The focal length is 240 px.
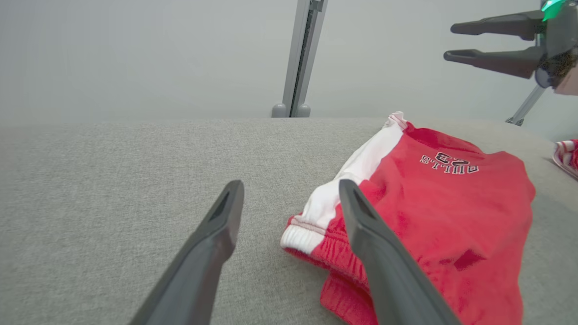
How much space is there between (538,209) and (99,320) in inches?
15.56

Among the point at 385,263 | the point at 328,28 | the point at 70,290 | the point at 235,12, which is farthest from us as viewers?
the point at 328,28

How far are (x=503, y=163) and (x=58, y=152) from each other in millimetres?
440

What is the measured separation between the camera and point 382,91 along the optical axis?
2.443 ft

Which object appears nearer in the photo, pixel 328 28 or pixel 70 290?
pixel 70 290

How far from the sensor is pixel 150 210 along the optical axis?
18.1 cm

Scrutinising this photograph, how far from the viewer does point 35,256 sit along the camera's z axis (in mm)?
143

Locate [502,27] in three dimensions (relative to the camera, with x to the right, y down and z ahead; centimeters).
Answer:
(22.5, -14.3, 24.0)

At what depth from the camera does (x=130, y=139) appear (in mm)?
261

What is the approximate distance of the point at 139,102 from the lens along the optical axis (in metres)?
0.578

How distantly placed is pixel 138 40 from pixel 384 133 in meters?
0.516

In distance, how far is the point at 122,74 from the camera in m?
0.530

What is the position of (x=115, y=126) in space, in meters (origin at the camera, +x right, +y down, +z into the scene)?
(-0.202, -0.042, 0.286)

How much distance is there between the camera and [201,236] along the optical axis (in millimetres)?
75

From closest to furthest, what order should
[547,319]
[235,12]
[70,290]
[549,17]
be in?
[70,290], [547,319], [549,17], [235,12]

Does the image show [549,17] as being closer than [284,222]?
No

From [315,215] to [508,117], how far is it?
1296 mm

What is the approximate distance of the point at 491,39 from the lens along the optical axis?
0.723 metres

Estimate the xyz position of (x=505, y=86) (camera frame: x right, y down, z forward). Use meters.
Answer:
(0.830, -0.292, 0.875)

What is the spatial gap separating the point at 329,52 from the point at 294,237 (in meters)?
0.599

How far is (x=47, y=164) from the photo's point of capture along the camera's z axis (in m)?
0.210

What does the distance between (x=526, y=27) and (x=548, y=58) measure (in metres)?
0.046

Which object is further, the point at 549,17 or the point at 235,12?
the point at 235,12
